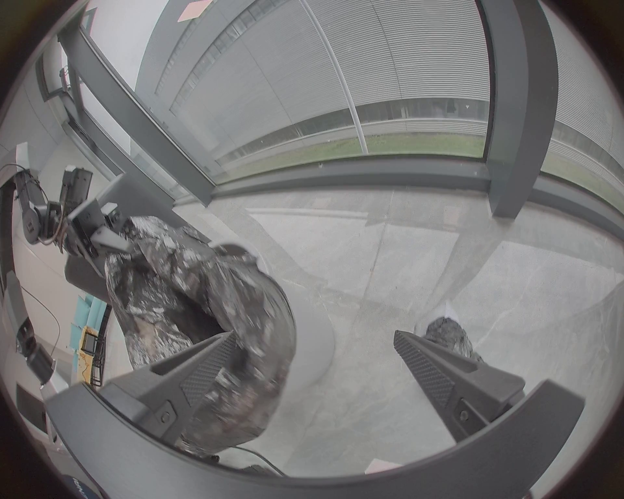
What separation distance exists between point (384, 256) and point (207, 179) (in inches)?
48.07

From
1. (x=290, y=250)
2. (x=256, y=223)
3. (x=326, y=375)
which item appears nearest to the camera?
(x=326, y=375)

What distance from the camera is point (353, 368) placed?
0.27m

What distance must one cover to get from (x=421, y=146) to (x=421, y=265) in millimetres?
342

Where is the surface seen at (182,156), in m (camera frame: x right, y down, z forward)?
(-0.831, -0.604, 0.838)

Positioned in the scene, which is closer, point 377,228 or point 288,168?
point 377,228

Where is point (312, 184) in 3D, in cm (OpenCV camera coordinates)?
(0.7, -23.5, 58.8)

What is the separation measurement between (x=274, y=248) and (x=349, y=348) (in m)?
0.36

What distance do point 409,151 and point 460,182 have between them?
0.556 feet

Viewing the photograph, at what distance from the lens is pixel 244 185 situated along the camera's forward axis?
31.78 inches

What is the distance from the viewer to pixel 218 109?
0.51 metres

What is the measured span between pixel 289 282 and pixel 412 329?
0.30m

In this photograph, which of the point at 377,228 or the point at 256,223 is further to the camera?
the point at 256,223

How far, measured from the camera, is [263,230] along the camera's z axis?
60.7cm

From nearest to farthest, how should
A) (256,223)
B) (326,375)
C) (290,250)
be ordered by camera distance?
(326,375)
(290,250)
(256,223)

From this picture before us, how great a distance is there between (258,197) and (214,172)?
48.8cm

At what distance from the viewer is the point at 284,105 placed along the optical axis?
44.0cm

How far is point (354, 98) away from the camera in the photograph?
13.84 inches

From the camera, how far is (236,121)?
550 millimetres

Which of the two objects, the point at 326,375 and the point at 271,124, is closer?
the point at 326,375

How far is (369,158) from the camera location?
0.48m

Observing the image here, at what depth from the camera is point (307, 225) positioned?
512mm

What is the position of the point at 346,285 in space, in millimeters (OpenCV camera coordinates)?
(77, 78, 361)
